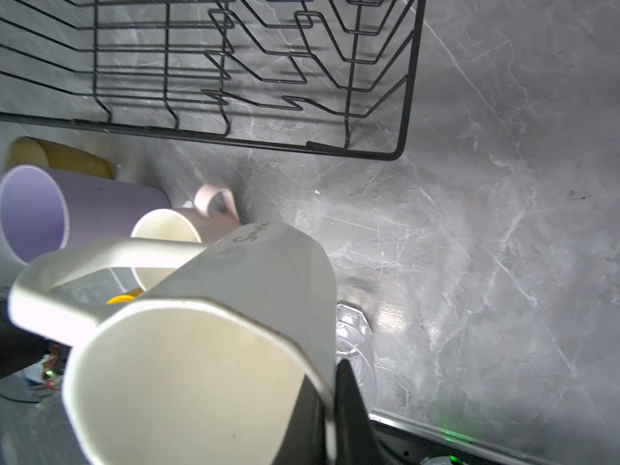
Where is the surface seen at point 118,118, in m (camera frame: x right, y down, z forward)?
(-0.263, -0.147, 0.368)

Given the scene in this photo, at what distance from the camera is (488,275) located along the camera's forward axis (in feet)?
0.873

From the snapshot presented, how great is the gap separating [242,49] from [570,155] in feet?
1.185

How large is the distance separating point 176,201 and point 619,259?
0.492 meters

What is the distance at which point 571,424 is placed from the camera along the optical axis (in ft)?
0.846

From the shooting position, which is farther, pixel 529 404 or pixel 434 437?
pixel 434 437

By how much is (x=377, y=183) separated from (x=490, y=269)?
0.475 feet

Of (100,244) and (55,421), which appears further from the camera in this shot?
(55,421)

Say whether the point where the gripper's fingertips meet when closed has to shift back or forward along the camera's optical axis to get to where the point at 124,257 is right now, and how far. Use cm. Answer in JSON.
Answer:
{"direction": "forward", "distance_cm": 3.2}

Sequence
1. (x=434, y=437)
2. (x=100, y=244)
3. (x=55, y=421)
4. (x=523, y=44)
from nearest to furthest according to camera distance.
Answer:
(x=100, y=244)
(x=523, y=44)
(x=434, y=437)
(x=55, y=421)

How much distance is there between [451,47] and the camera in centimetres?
25.3

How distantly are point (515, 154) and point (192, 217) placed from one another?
12.43 inches

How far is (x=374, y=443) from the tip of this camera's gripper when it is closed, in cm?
4.0

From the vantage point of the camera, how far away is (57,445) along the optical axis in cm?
46.2

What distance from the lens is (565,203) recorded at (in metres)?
0.241

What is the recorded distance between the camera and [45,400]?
459 mm

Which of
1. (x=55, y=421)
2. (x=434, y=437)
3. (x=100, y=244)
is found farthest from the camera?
(x=55, y=421)

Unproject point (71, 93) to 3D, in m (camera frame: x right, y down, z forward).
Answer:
(-0.336, -0.183, 0.379)

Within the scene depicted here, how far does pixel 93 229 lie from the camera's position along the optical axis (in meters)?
0.261

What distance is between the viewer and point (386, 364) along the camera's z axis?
304 millimetres

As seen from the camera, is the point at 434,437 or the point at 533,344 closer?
the point at 533,344

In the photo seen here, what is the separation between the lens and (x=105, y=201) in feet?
0.887

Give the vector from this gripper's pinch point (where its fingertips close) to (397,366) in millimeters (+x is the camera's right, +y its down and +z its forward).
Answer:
(97, 96, 205)

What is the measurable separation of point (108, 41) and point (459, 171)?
47.3cm

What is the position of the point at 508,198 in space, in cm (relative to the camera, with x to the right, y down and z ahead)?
(20.1, -3.2, 25.4)

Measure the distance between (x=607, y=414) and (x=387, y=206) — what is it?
0.946 ft

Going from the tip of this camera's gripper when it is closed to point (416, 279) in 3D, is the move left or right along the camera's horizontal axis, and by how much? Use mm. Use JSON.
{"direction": "right", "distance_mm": 114}
